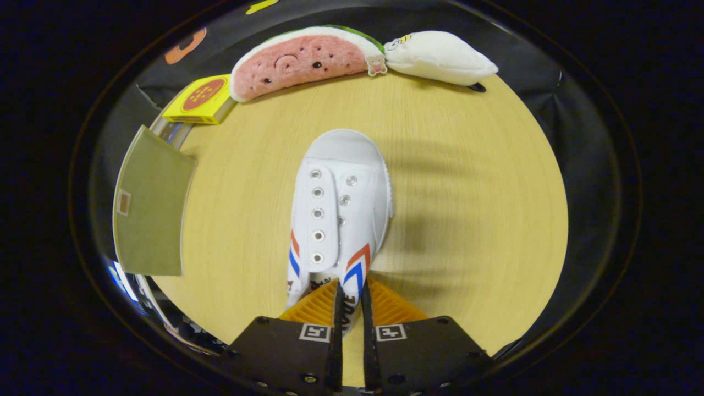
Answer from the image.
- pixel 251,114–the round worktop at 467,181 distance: 15 in.
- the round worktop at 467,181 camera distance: 7 in.
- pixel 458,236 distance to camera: 6 in.
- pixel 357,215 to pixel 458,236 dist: 4 in.
